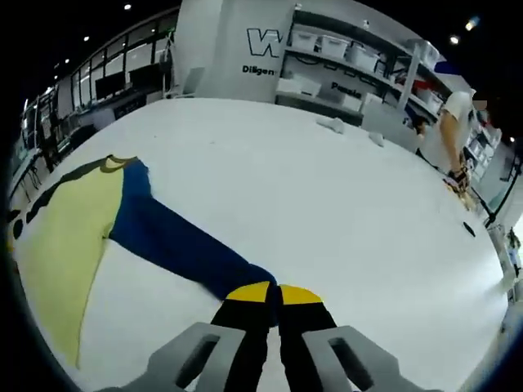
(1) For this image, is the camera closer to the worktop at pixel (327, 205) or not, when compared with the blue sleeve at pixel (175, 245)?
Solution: No.
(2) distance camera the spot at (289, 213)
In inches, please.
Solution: 10.6
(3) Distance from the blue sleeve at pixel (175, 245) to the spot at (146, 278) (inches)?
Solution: 2.4
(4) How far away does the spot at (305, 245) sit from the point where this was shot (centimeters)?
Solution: 23.1
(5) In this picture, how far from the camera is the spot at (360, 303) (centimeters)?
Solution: 17.4
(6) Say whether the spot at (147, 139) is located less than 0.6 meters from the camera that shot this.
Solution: Yes.
